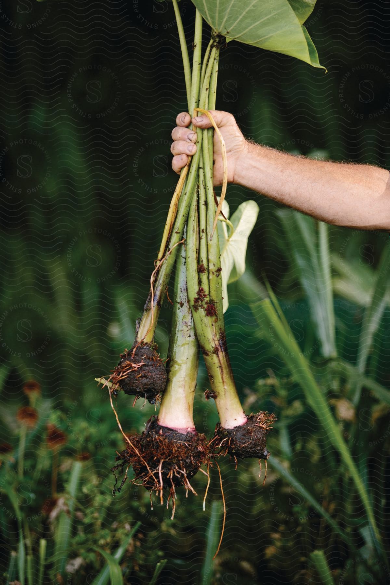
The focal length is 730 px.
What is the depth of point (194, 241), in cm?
90.1
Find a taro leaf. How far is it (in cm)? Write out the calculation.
Pixel: (235, 242)
Opposite edges: (224, 312), (245, 201)
Apparent size = √((245 - 224)² + (312 - 201)²) = 113 px
True size ≈ 16.5 cm
Distance from the camera = focal length × true size / apparent size = 730 × 16.5 / 113 = 106.6 cm
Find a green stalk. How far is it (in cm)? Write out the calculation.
Pixel: (210, 279)
Opposite edges: (213, 51), (224, 426)
Apparent size = √((224 - 213)² + (426 - 51)²) = 375 px
True size ≈ 45.9 cm
Distance from the camera = focal length × true size / apparent size = 730 × 45.9 / 375 = 89.4 cm
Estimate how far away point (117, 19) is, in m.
1.457
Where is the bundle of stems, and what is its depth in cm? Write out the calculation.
Pixel: (192, 316)
Opposite edges: (174, 498), (199, 14)
Apparent size = √((199 - 174)² + (498 - 14)²) = 485 px
True size ≈ 59.3 cm
Distance from the camera = focal length × true size / apparent size = 730 × 59.3 / 485 = 89.3 cm
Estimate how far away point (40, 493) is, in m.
1.407
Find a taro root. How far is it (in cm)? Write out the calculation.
Pixel: (163, 458)
Opposite edges: (113, 467), (208, 451)
Apparent size = √((208 - 113)² + (467 - 451)²) = 96 px
True size ≈ 11.6 cm
Distance from the camera = focal length × true size / apparent size = 730 × 11.6 / 96 = 88.2 cm
